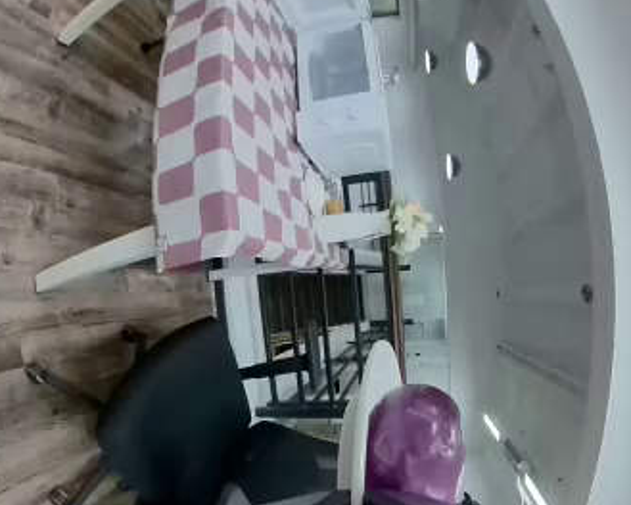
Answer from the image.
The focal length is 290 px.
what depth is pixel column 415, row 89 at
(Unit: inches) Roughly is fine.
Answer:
238 in
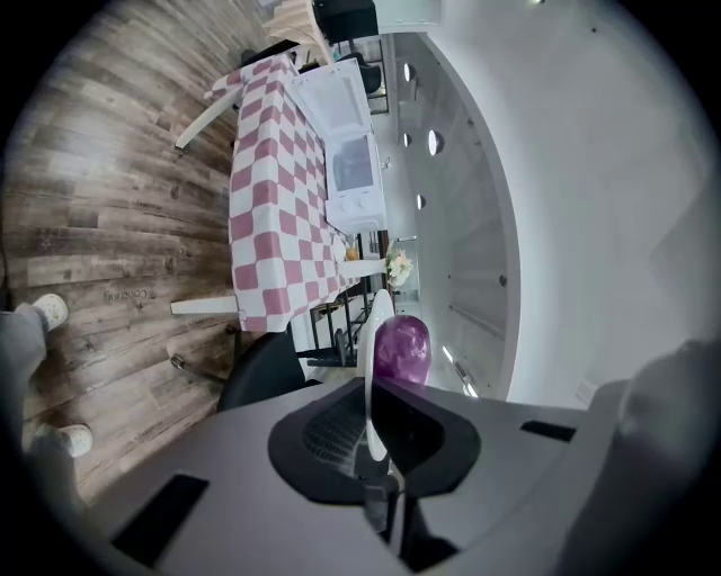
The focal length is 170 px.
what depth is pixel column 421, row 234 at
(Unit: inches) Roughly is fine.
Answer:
222 in
